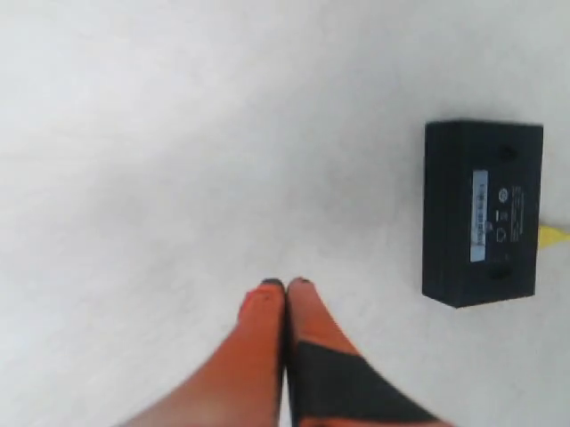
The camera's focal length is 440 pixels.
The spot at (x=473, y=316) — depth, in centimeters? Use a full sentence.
The spot at (x=473, y=316) sits 23.4 centimeters from the camera.
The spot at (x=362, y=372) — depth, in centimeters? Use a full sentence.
The spot at (x=362, y=372) sits 7.5 centimeters from the camera.
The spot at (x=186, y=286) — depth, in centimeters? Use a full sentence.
The spot at (x=186, y=286) sits 16.4 centimeters from the camera.
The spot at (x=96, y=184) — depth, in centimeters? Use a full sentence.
The spot at (x=96, y=184) sits 14.6 centimeters from the camera.
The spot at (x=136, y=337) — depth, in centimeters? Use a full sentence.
The spot at (x=136, y=337) sits 15.9 centimeters from the camera.
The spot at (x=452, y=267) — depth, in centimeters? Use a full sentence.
The spot at (x=452, y=267) sits 20.0 centimeters from the camera.
